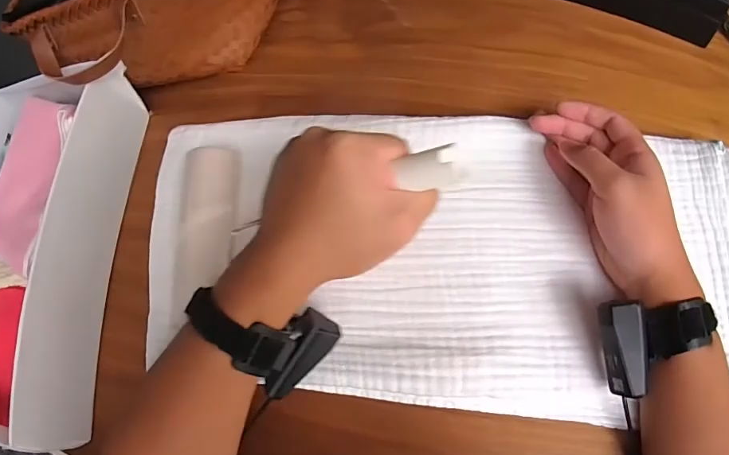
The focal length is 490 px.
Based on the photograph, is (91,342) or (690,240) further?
(91,342)

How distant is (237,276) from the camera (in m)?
0.31

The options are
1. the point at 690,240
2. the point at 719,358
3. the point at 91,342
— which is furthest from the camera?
the point at 91,342

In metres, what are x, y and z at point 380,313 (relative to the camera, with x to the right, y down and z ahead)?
(0.013, 0.068, 0.381)

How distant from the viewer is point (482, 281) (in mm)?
376

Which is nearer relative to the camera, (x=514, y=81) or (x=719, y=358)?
(x=719, y=358)

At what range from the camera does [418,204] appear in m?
0.31

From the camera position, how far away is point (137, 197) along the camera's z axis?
481 millimetres

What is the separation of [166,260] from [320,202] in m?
0.19

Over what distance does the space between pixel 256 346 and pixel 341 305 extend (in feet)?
0.35

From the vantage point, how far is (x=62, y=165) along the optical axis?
0.39m

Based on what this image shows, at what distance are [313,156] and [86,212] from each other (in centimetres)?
26.6

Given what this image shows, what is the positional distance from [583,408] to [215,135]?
1.316 ft

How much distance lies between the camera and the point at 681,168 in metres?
0.37

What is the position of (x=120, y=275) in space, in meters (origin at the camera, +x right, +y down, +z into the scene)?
(-0.249, 0.042, 0.456)

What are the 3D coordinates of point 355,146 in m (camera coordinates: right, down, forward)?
(-0.005, -0.049, 0.293)

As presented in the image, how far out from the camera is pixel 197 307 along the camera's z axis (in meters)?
0.30

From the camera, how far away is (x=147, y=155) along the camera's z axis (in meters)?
0.50

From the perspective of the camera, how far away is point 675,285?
0.29 meters

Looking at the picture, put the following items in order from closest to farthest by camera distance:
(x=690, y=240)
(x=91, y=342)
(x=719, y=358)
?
(x=719, y=358) < (x=690, y=240) < (x=91, y=342)

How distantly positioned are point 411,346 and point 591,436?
166 mm

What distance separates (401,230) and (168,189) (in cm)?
25.0

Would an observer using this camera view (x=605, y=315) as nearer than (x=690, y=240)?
Yes
